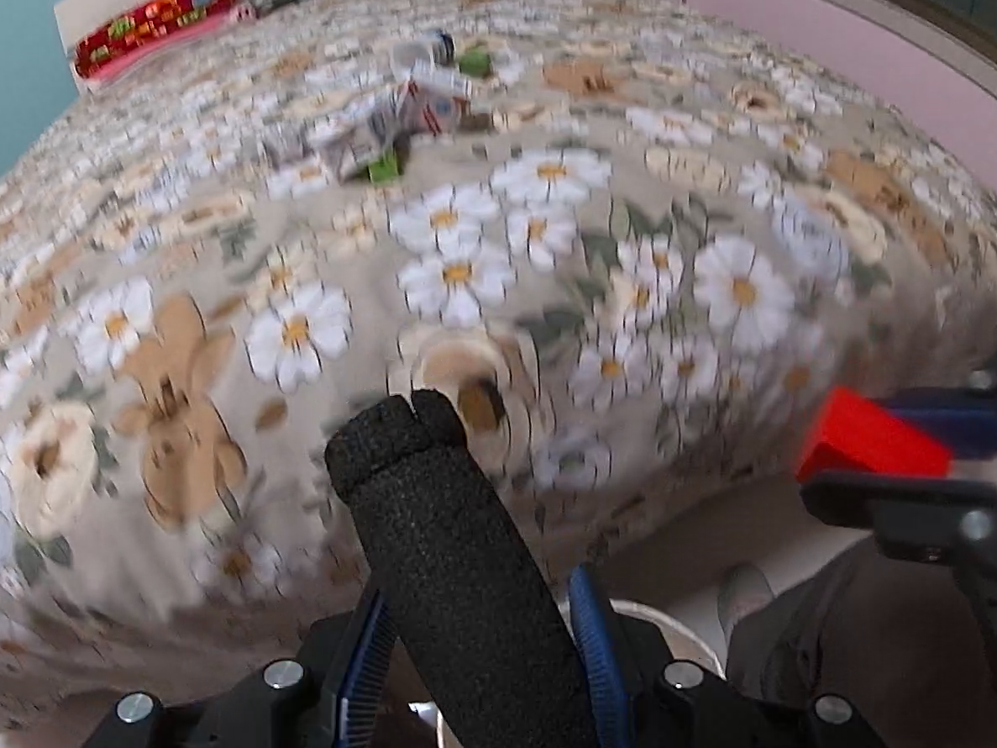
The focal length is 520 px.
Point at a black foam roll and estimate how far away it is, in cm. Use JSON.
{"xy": [476, 618], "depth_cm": 9.2}
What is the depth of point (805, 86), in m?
0.464
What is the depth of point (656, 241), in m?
0.284
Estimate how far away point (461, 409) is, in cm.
26.7
